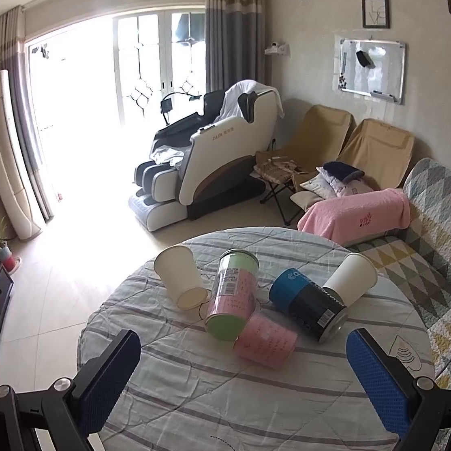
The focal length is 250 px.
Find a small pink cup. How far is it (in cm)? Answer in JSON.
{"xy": [263, 342], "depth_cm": 28.9}
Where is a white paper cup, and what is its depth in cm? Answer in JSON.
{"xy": [176, 267], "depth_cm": 38.4}
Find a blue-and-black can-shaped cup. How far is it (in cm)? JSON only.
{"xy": [295, 293], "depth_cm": 34.8}
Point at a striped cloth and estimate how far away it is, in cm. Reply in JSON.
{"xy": [205, 434], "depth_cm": 24.0}
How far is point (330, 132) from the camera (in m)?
1.68
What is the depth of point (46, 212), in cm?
203.6
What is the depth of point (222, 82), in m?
2.08
